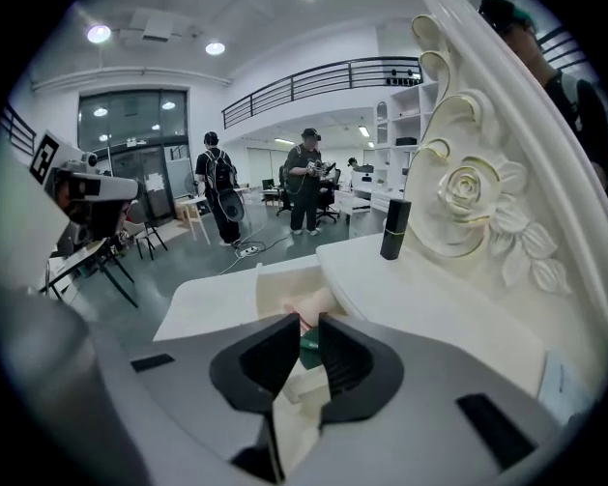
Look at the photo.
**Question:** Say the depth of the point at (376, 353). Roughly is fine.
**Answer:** 0.05 meters from the camera.

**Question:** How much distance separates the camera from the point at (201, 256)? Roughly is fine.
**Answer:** It's roughly 2.01 meters from the lens.

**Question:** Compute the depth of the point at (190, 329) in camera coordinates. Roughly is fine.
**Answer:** 0.18 meters from the camera.

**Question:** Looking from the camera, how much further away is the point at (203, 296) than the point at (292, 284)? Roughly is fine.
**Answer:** My estimate is 0.04 meters.

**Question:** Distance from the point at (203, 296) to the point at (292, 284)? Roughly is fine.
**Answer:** approx 0.19 meters

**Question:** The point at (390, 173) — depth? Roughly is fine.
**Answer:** The camera is 1.47 meters from the point at (390, 173).

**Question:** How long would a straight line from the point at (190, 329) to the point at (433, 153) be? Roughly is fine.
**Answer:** Somewhere around 0.41 meters.

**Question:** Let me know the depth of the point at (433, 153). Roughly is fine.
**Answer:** Depth: 0.12 meters.

